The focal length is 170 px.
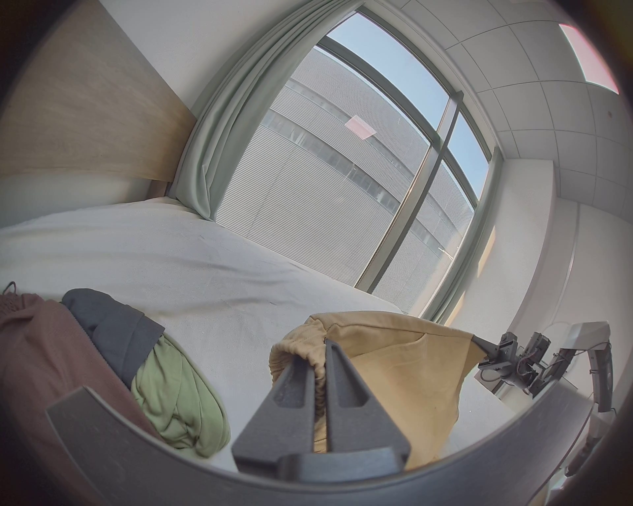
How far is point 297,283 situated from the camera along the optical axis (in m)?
0.76

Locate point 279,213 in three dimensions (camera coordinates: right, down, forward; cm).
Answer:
(-25.1, -27.1, 113.3)

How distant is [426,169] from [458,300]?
1496 mm

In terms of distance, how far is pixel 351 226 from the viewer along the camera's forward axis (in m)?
1.34

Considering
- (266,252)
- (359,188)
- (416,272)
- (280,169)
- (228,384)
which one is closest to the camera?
(228,384)

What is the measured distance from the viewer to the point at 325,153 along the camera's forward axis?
1.11m

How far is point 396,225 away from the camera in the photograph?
4.613 ft

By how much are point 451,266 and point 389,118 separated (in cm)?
167.7

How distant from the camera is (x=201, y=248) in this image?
1.715ft

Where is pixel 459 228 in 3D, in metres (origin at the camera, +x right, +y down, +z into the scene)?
(1.725, -0.305, 1.676)

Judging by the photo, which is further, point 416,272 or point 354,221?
point 416,272

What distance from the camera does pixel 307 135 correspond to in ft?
3.39

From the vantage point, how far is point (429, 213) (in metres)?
1.45

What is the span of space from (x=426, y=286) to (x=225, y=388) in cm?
207.3

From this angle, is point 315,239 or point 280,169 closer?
point 280,169

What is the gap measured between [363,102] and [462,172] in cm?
142.6

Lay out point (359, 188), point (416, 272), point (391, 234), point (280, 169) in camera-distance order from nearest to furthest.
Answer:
1. point (280, 169)
2. point (359, 188)
3. point (391, 234)
4. point (416, 272)

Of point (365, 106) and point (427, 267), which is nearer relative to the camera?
point (365, 106)

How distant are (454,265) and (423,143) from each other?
52.90 inches

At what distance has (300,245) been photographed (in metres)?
1.25

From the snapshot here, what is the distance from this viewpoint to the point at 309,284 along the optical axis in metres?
0.84

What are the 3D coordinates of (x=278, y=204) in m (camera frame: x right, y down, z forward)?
(-0.256, -0.331, 1.115)

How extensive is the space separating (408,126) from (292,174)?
1.21 meters
